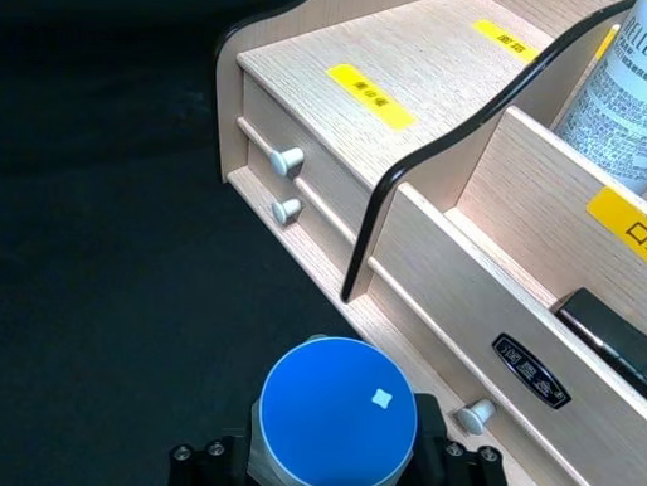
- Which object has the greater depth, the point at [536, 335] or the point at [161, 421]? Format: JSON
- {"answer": "point at [161, 421]"}
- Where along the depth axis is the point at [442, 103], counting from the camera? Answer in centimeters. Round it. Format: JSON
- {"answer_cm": 24}
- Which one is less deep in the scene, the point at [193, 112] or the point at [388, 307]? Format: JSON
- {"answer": "point at [388, 307]"}
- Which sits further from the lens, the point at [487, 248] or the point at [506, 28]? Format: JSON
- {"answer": "point at [506, 28]"}
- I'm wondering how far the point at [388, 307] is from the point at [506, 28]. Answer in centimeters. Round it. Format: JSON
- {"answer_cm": 18}
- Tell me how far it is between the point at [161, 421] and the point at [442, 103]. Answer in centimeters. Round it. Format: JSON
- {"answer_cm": 19}
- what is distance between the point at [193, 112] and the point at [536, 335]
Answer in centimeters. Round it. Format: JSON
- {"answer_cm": 26}
